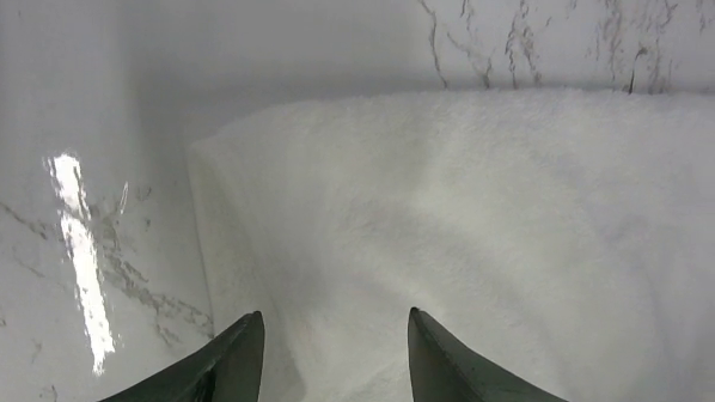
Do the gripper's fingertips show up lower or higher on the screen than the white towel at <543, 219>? The gripper's fingertips are lower in the photo.
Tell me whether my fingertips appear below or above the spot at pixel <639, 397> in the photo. The fingertips appear above the spot at pixel <639, 397> in the photo.
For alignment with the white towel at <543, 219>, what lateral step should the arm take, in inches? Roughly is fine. The lateral move that lines the hand up with the white towel at <543, 219> is 4 inches right.
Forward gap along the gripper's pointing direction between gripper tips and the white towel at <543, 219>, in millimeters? The along-axis distance from the fingertips to the white towel at <543, 219> works out to 97 millimeters.
